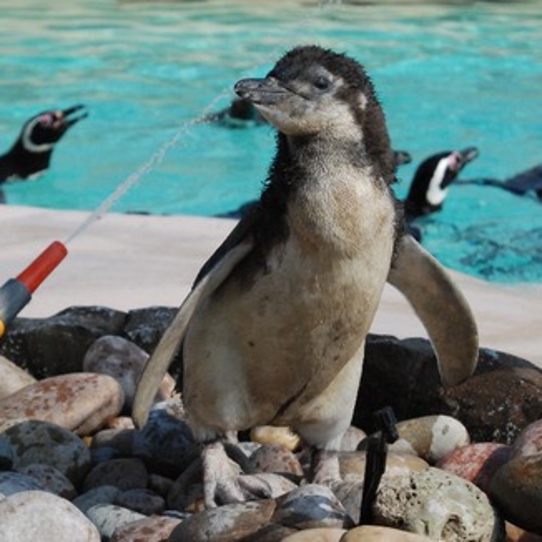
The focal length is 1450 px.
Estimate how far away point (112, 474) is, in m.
3.555
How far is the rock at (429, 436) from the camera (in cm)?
373.4
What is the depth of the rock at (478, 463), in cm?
343.9
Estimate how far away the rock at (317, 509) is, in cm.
282.6
